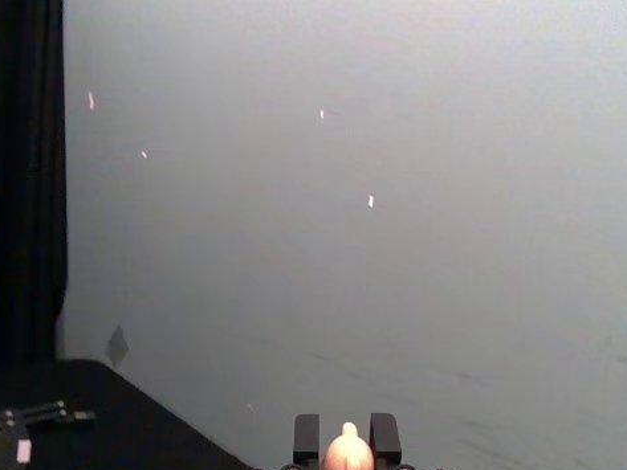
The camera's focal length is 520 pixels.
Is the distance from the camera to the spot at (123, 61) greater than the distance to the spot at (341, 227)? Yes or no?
Yes.
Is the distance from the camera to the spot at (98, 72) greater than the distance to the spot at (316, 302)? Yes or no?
Yes.
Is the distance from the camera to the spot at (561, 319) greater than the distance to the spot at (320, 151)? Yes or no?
No.
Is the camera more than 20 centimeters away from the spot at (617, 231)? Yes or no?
Yes.
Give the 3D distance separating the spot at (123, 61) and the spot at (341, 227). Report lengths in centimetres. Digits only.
49.8
